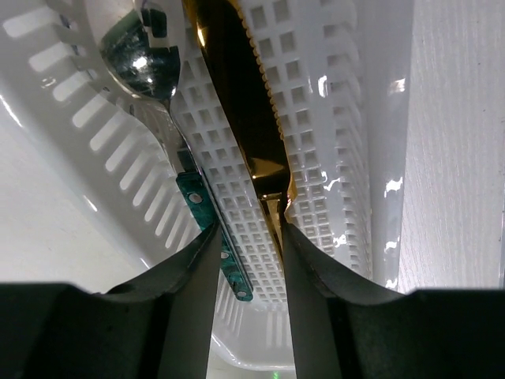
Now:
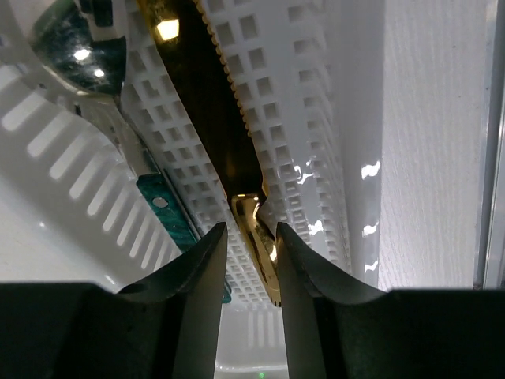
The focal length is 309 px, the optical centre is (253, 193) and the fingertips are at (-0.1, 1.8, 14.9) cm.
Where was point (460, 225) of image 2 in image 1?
[483, 237]
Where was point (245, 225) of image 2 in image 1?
[271, 225]
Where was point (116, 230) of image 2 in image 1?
[155, 222]
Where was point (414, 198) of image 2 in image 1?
[437, 208]
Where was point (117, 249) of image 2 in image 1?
[155, 240]
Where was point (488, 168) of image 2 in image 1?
out of view
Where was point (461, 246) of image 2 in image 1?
[484, 259]
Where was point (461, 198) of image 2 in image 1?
[484, 210]
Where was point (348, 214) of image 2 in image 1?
[371, 218]
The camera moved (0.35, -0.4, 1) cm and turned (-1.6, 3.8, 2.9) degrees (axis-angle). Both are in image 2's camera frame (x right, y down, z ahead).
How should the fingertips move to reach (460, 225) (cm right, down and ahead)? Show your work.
Same point in image 1: (483, 237)
Lens distortion: small
Corrected for the turn = (483, 237) rotated by (1.6, -3.8, -2.9) degrees = (454, 216)
Shift in y = 216 − 225 = -9 px, too small to triangulate
Depth ≈ 16.1 cm
Right of the camera = (x − centre x) × depth / focal length = (460 − 253) × 16.1 / 309 = 10.8 cm
Down from the camera = (y − centre y) × depth / focal length = (225 − 193) × 16.1 / 309 = 1.7 cm
From the fingertips = (right, down, depth) − fingertips = (10.8, 1.7, 16.1) − (-0.1, 1.8, 14.9) = (10.9, -0.1, 1.2) cm
Is that point where the fingertips would close? no
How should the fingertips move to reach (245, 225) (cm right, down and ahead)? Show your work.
Same point in image 1: (271, 225)
Lens distortion: small, but the point shifts too little to triangulate reliably
Depth ≈ 13.3 cm
Right of the camera = (x − centre x) × depth / focal length = (245 − 253) × 13.3 / 309 = -0.3 cm
Down from the camera = (y − centre y) × depth / focal length = (225 − 193) × 13.3 / 309 = 1.4 cm
From the fingertips = (right, down, depth) − fingertips = (-0.3, 1.4, 13.3) − (-0.1, 1.8, 14.9) = (-0.2, -0.4, -1.6) cm
Is that point where the fingertips would close? maybe
